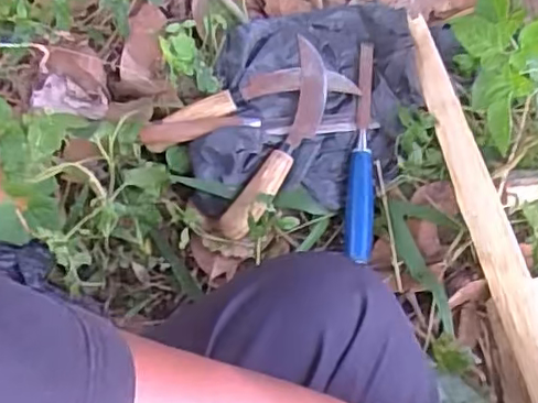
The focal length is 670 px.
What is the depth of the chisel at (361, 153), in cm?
63.2
